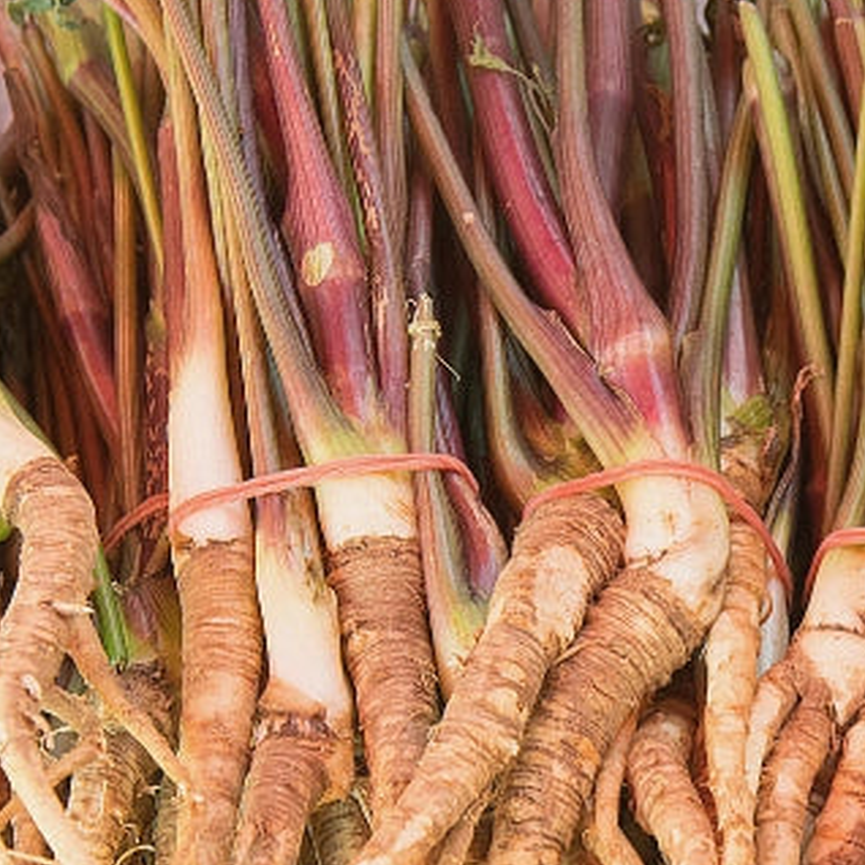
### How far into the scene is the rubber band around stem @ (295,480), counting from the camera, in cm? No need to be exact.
60cm

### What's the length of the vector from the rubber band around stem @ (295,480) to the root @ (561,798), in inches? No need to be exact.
4in

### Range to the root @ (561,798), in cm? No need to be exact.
57cm

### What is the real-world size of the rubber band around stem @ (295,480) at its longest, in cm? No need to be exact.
8cm

